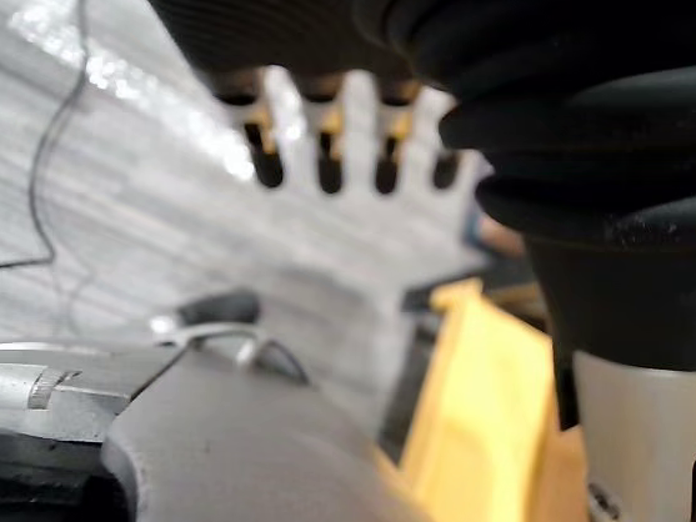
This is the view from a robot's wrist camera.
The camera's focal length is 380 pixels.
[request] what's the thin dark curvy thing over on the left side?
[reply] a cable or cord
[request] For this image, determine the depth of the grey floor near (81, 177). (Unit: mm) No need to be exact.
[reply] Approx. 531 mm
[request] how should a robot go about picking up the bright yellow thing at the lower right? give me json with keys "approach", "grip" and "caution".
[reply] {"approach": "back off first for a clearer view, then come in slowly from above", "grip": "pinch an exposed edge gently, since it's unclear how stiff it is", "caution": "avoid bumping the dark items beside it"}
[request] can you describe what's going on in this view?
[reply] it's a blurry close-up looking down past some robot or gripper hardware, with a grey metal part at the lower left and dark ribbed parts at the top and right. behind that there's a shiny grey streaky floor, and something bright sits toward the lower right. nothing seems to be held right now.
